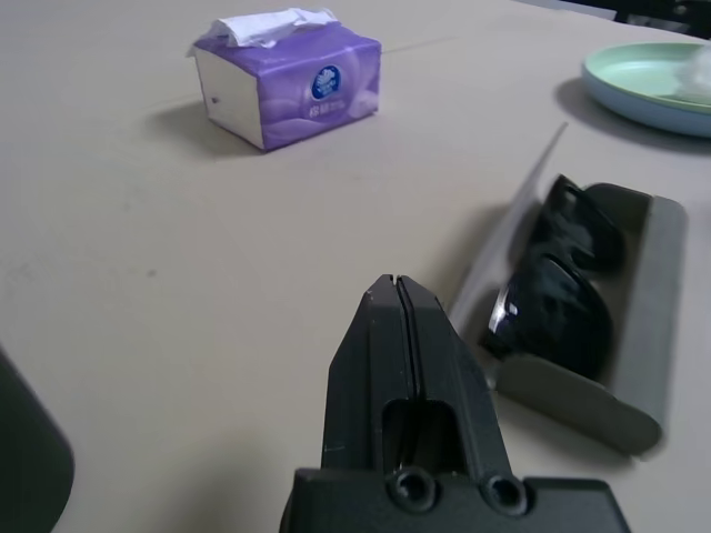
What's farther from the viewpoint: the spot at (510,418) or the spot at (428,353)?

The spot at (510,418)

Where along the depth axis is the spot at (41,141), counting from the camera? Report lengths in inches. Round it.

13 inches

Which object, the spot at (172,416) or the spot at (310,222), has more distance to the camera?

The spot at (310,222)

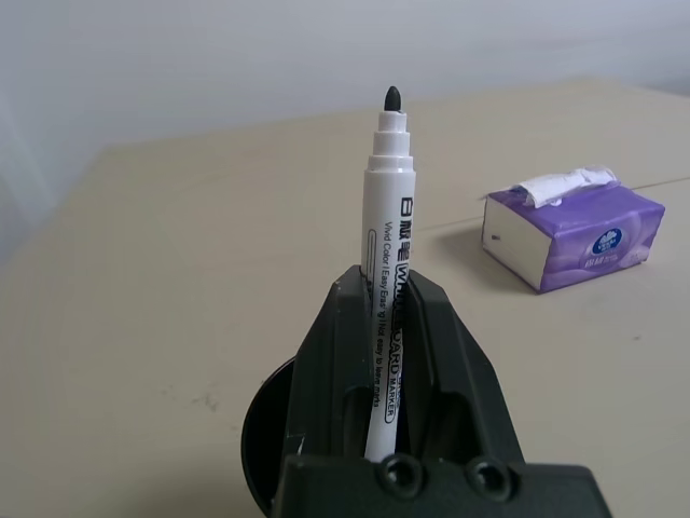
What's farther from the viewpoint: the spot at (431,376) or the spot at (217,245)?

The spot at (217,245)

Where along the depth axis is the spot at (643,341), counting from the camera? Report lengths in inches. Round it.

12 inches

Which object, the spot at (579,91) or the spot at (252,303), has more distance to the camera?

The spot at (579,91)

